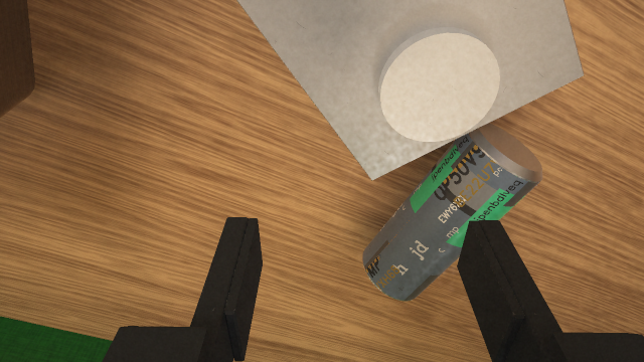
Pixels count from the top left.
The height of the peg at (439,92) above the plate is 0.8cm.
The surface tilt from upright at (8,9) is 0 degrees.
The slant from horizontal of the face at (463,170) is 59 degrees.
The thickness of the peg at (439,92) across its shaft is 5.4cm.
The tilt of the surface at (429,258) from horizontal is 11 degrees.
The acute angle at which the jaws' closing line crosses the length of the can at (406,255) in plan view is 64 degrees.
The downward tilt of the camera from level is 52 degrees.
